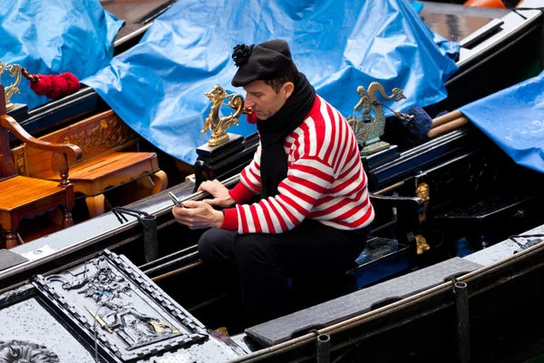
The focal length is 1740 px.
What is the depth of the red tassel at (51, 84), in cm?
773.5
